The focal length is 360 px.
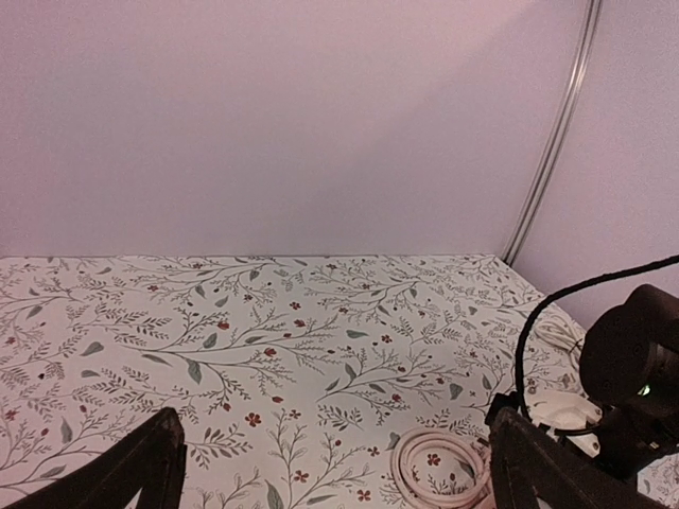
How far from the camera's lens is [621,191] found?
2.082 feet

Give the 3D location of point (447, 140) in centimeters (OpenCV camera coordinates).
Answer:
(21.6, -21.2, 66.0)

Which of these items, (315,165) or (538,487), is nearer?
(538,487)

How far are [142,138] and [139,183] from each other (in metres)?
0.070

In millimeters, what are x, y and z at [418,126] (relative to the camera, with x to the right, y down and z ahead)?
(149, -223, 621)

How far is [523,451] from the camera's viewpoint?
7.3 cm

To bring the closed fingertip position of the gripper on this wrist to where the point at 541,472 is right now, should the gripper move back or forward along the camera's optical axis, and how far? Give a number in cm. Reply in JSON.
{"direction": "back", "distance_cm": 2.8}

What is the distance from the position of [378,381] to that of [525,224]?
0.671 metres

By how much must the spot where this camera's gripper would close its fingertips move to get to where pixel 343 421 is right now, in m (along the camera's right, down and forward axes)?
(0.007, 0.135, 0.273)

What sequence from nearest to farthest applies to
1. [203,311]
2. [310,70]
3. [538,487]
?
[538,487], [203,311], [310,70]

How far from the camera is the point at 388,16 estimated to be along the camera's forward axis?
49.4 cm

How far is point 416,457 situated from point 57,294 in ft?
1.668

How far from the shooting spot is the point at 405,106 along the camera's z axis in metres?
0.590

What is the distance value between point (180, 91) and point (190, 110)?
1.25 inches

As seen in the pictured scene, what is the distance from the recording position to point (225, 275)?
55.3cm

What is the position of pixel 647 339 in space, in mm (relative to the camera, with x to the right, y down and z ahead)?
(157, 46, 132)

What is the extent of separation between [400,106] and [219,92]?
0.305 metres

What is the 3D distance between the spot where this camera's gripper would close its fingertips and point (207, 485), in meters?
0.258

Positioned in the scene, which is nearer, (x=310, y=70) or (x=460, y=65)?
(x=310, y=70)

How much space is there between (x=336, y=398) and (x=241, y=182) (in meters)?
0.351

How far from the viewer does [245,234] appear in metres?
0.598

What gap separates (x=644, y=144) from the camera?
57.0cm

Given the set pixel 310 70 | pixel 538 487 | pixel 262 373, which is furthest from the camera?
pixel 310 70

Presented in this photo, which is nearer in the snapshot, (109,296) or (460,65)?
(109,296)

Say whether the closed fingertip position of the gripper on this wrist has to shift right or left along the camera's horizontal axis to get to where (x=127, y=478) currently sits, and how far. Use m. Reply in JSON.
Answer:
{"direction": "left", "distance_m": 0.048}

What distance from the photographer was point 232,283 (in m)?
0.541

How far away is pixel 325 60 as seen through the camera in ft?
1.639
